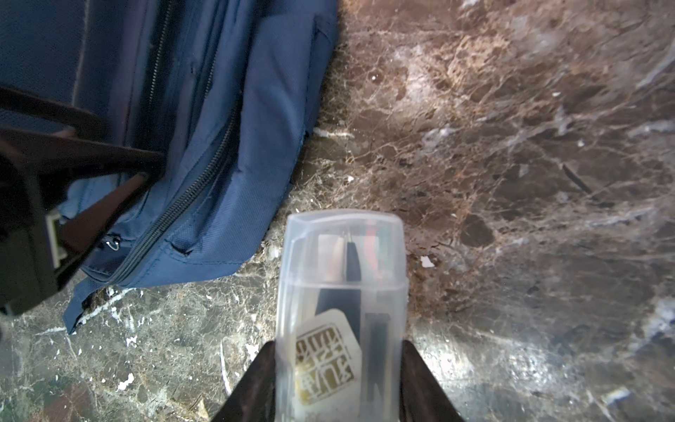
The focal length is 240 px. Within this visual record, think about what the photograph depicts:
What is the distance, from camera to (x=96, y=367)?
0.270 metres

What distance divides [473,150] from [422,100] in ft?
0.133

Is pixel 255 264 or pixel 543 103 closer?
pixel 543 103

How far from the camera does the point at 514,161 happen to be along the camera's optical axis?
0.124 m

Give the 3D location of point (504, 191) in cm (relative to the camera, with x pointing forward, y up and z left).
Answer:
(12.6, 1.3, -9.1)

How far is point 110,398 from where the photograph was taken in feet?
0.850

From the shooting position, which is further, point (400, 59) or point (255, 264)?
point (255, 264)

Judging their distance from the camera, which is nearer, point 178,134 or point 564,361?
point 564,361

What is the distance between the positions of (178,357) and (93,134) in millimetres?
185

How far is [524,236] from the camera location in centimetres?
12.2

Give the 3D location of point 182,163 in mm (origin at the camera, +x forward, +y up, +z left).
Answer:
(128, 28, 82)

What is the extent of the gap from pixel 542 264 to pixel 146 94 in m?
0.231

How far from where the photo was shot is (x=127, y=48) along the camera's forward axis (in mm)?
129

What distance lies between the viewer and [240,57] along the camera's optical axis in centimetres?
12.2

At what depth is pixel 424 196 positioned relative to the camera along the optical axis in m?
0.141

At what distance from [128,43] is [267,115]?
3.39 inches

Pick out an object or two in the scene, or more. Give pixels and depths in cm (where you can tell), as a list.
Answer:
- zip [183,197]: 12.9 cm
- clear plastic case [341,278]

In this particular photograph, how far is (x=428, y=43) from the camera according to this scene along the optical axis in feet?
0.462
